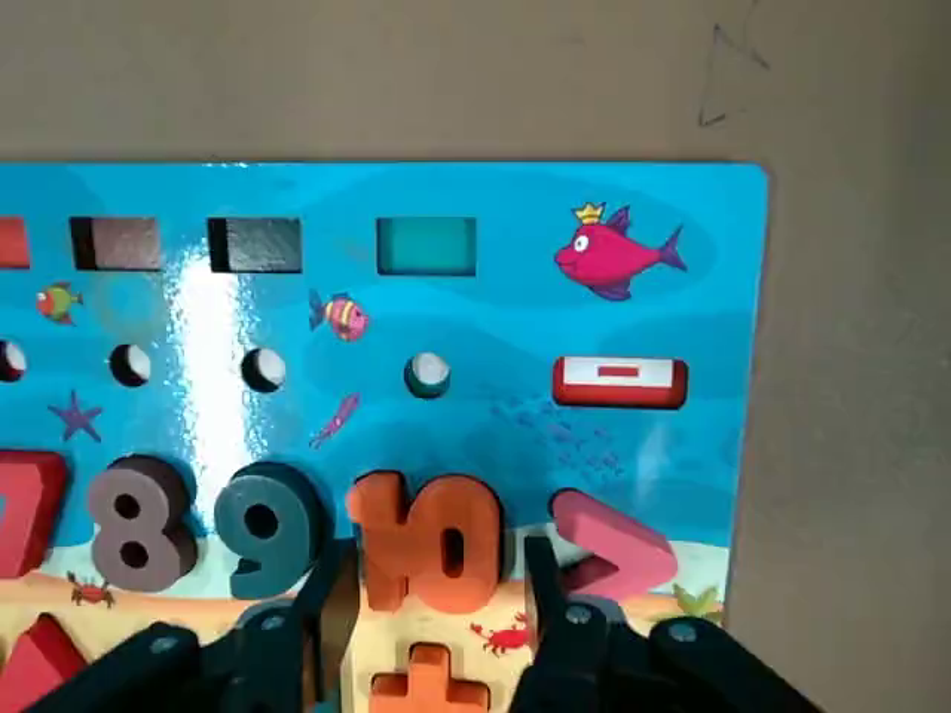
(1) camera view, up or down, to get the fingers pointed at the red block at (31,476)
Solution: Up.
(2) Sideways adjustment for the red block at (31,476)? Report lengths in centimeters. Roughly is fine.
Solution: 12 cm to the left, roughly.
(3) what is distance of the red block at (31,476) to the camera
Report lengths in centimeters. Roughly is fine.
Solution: I'd estimate 16 cm.
